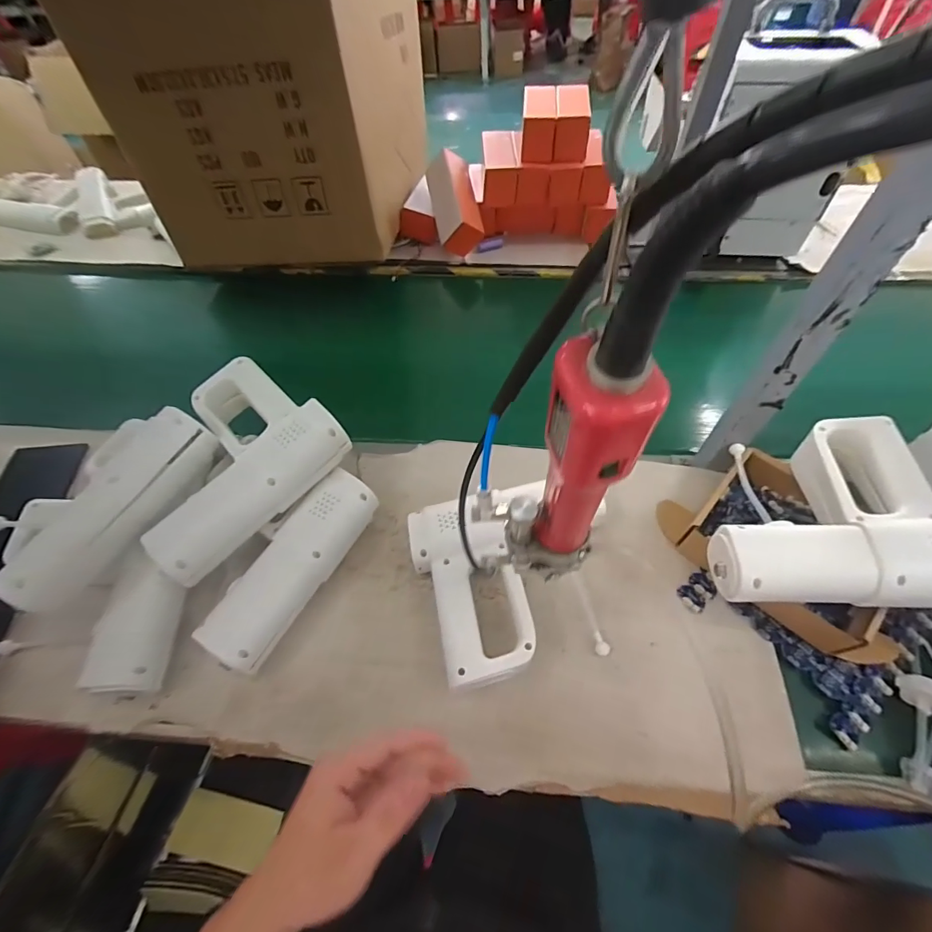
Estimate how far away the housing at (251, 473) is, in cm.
46.5
